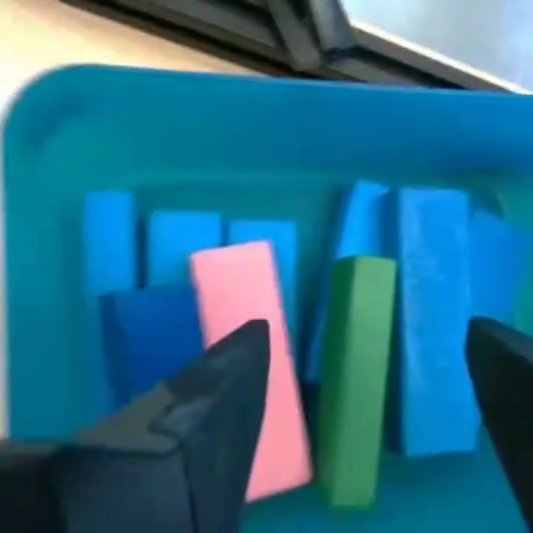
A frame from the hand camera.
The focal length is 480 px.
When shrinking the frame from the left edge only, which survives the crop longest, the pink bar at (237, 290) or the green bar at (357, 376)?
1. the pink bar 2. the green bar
2.
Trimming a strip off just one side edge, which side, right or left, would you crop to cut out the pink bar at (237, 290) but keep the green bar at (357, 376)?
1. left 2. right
1.
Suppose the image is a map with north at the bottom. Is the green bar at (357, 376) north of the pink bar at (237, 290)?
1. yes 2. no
1.
